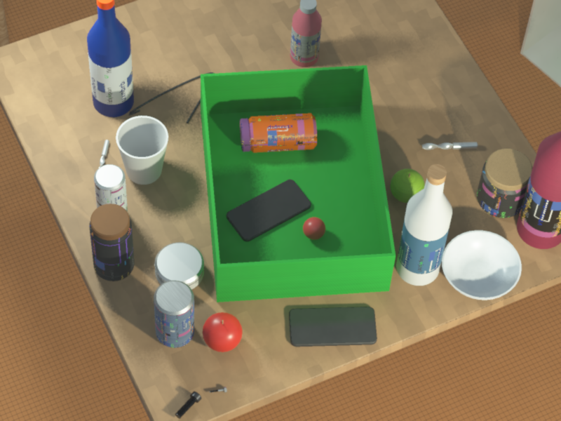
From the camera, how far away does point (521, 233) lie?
3.04 metres

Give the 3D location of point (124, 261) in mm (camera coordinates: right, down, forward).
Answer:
(-266, 87, 2925)

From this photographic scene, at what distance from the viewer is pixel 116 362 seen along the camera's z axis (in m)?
3.71

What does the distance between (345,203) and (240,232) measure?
0.658 ft

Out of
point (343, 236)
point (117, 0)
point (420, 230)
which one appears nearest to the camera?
point (420, 230)

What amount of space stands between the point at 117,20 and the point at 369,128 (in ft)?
1.59

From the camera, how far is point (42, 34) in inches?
128.14

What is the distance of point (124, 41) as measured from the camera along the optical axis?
300.4 cm

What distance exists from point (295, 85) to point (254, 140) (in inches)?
5.20

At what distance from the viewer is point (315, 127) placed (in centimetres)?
308.7

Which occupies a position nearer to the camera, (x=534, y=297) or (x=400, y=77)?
(x=400, y=77)

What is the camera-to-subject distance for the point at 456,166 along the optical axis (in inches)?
123.11

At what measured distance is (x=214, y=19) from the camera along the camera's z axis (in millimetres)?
3289

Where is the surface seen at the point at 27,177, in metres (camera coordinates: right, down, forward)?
(-0.582, -0.077, 3.955)

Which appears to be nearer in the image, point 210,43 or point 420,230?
point 420,230

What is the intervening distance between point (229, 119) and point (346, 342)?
0.50 m

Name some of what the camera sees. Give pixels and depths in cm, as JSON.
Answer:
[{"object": "can", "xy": [110, 186], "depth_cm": 291.8}]

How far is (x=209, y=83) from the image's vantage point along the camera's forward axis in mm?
3085
